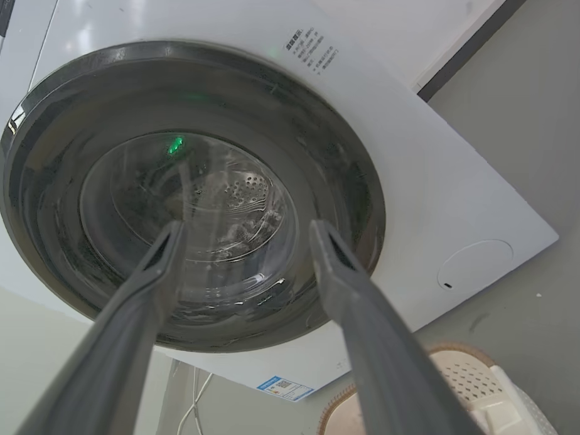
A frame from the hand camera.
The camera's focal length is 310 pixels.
the surface at (388, 232) depth estimate (centimeters):
46
the surface at (570, 182) depth estimate (centimeters):
55
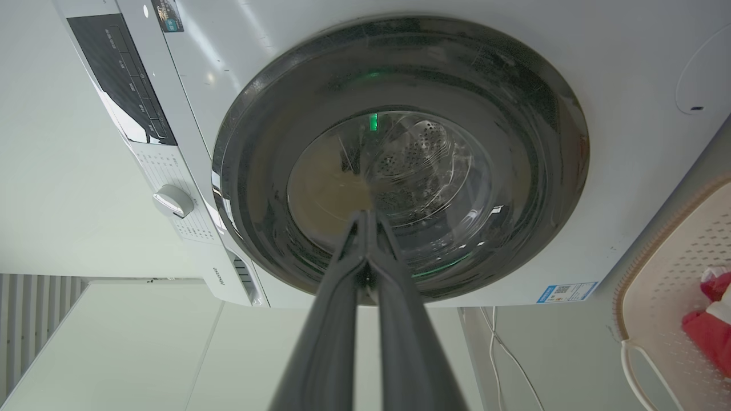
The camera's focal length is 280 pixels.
the surface at (611, 351) depth estimate (centimeters):
56
the surface at (326, 53) depth estimate (centimeters):
27
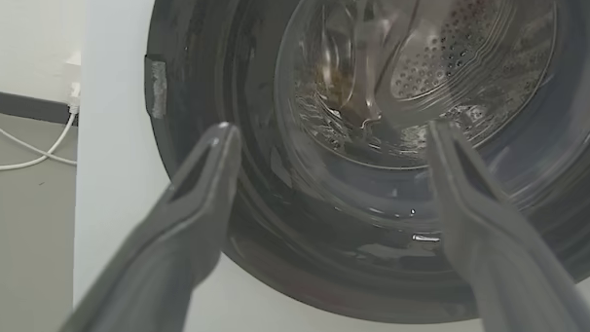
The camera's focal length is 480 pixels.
the surface at (47, 261) depth estimate (centimeters):
80
the surface at (579, 248) depth estimate (centimeters):
46
